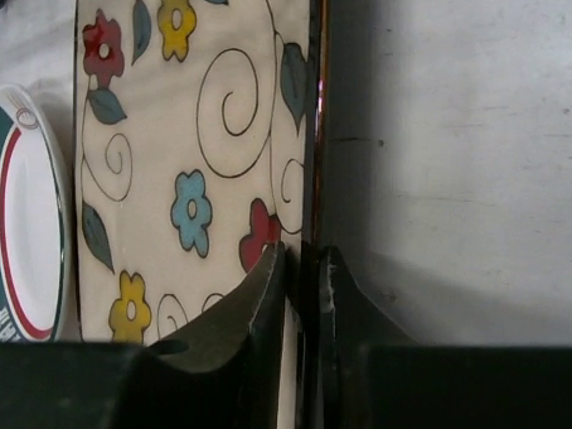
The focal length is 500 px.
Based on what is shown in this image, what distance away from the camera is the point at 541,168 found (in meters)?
0.119

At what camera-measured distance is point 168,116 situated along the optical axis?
205 millimetres

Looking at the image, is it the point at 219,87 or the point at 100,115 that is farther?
the point at 100,115

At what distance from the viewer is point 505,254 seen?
0.419 ft

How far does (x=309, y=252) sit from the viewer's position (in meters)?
0.137

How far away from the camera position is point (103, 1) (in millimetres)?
239

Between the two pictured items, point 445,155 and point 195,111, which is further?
point 195,111

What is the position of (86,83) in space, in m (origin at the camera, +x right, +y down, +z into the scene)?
(-0.101, -0.066, 0.257)

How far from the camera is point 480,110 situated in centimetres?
13.0

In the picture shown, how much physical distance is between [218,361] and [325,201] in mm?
115

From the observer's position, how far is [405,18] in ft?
0.478

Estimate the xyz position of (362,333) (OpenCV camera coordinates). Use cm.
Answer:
(1.3, 1.9, 8.1)

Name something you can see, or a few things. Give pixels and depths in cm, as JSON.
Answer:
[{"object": "cream floral square plate", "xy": [189, 117], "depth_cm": 19.5}]

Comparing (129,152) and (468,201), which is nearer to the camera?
(468,201)

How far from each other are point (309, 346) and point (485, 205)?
0.062m

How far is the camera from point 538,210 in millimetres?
121
